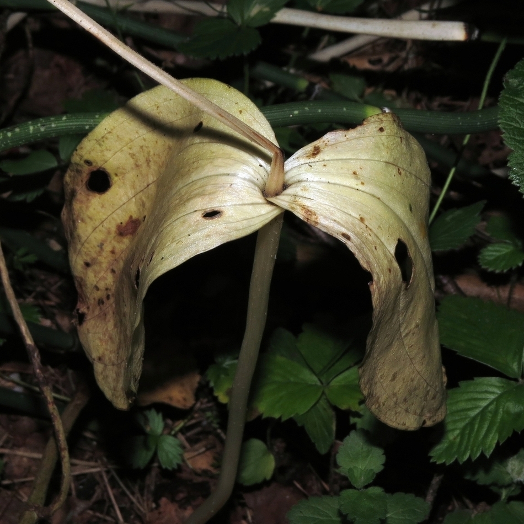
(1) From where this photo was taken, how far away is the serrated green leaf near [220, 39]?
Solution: 38.2 centimeters
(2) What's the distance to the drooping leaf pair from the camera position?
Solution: 24.5 centimeters
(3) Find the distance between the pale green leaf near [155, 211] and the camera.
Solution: 26.2 centimeters
